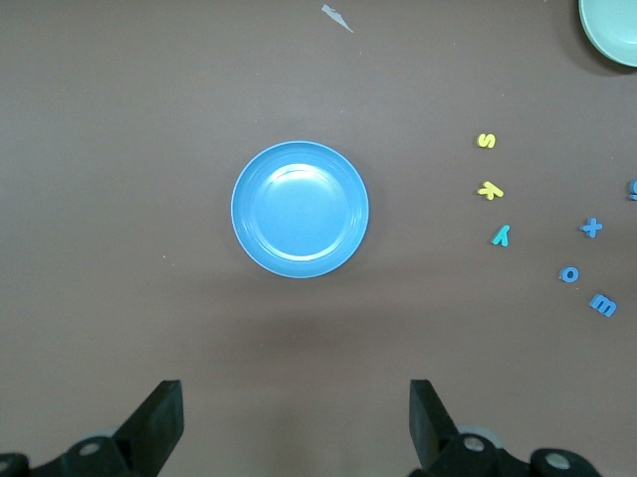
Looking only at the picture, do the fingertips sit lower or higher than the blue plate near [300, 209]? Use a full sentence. In the picture, the fingertips appear lower than the blue plate near [300, 209].
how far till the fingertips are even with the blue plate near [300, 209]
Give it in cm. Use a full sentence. Counting only the direction the gripper points, the blue plate near [300, 209] is ahead of the jaw tips by 41.5cm.
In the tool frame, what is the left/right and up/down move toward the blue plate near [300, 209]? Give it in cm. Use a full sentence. Aligning the claw with the blue plate near [300, 209] in gripper coordinates takes 2.2cm left and 7.6cm up.
